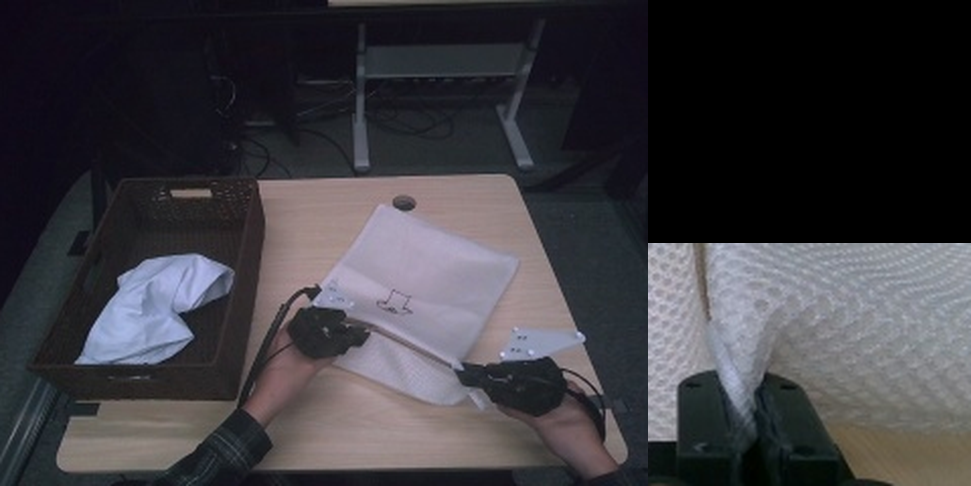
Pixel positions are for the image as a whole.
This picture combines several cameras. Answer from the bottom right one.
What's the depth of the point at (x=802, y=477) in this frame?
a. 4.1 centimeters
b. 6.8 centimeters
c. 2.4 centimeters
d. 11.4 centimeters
b
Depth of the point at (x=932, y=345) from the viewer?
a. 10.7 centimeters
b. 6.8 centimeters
a
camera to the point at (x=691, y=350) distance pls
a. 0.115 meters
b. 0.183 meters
a
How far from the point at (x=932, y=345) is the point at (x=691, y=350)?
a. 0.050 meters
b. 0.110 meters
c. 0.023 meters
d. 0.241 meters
a
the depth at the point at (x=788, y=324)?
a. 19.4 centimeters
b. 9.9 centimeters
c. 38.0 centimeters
b
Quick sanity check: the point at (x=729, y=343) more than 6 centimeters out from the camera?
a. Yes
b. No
a
